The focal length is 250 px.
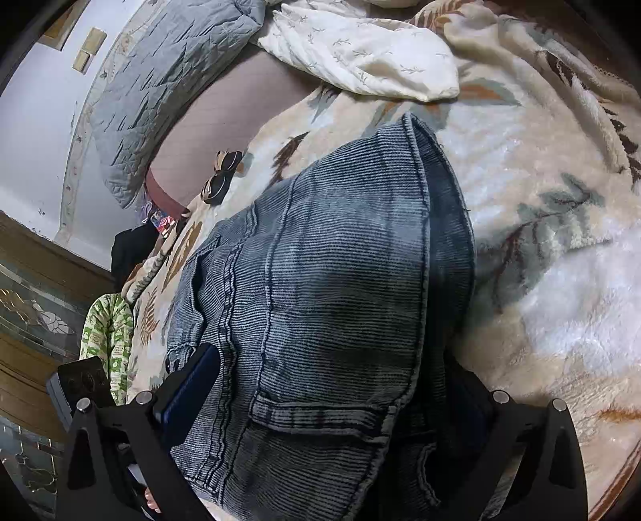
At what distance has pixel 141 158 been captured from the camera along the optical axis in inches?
17.43

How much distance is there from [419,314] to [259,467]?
85 mm

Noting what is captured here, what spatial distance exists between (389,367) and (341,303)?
29mm

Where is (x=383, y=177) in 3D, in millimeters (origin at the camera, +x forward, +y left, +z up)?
(94, -27, 40)

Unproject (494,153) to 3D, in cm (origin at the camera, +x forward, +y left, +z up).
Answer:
(11.3, -11.2, 7.7)

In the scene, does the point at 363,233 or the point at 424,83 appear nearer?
the point at 363,233

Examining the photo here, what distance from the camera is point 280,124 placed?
0.338 m

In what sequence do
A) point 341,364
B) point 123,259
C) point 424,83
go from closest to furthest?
point 341,364 < point 424,83 < point 123,259

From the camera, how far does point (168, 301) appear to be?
0.387 metres

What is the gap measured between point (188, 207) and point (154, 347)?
310 millimetres

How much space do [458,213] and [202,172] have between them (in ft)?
1.761

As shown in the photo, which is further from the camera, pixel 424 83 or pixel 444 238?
pixel 424 83

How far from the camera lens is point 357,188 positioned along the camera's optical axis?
0.101 meters

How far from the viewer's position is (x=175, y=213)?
0.570 metres

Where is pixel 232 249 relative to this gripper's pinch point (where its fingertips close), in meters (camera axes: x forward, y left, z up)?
(0.009, 0.052, 0.051)

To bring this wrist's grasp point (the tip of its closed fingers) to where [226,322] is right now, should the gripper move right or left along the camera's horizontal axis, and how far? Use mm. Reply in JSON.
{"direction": "left", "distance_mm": 49}

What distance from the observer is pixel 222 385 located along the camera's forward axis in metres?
0.107

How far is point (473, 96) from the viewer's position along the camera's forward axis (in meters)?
0.134

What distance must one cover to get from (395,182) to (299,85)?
15.83 inches

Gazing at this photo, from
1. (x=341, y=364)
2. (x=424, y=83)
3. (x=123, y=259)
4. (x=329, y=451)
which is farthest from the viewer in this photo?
(x=123, y=259)

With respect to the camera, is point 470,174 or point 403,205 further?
point 470,174

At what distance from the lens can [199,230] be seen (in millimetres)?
397

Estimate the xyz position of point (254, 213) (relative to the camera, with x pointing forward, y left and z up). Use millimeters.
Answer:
(144, 40, 37)

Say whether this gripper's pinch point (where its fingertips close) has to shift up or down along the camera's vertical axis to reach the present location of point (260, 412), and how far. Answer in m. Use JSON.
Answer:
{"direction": "down", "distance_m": 0.019}

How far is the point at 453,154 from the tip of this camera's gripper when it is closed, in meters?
0.147

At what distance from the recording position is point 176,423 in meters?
0.061

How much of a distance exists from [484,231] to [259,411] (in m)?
0.135
